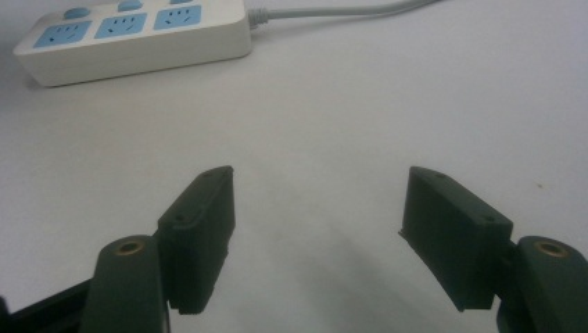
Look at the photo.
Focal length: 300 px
depth margin the surface at [334, 172] over the surface at [526, 258]: 105 mm
lens-to-surface at [156, 24] distance: 222 mm
the surface at [451, 31] depth estimate: 245 mm
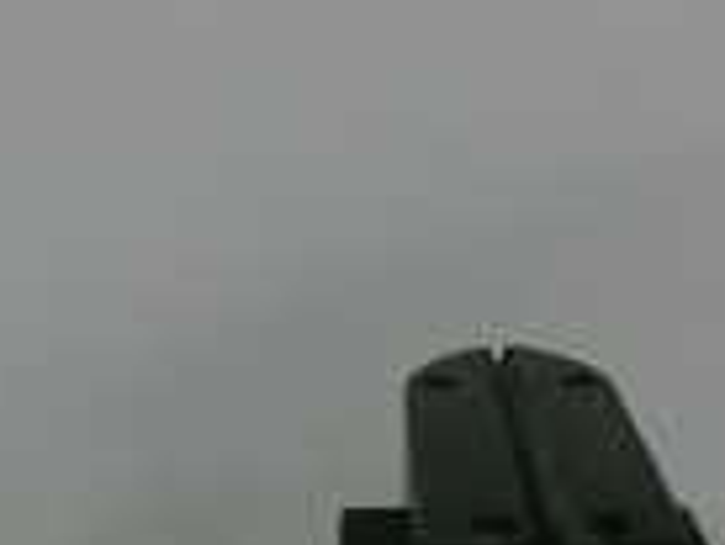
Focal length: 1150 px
depth margin the surface at [706, 425] over the surface at [637, 457]: 73 mm
lens-to-surface at [399, 341] distance: 174 mm
the surface at [674, 219] depth estimate: 181 mm
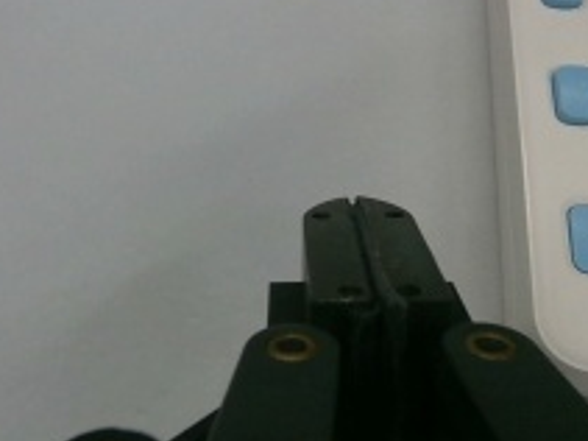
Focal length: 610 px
depth margin the surface at [82, 104] over the surface at [48, 428]: 47 mm
lens-to-surface at [163, 140] distance: 200 mm
the surface at [146, 372] depth estimate: 167 mm
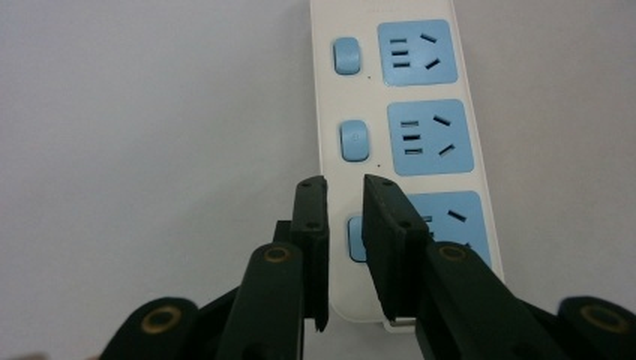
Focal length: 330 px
lens-to-surface at [519, 291] distance: 153 mm
the surface at [489, 149] depth estimate: 170 mm
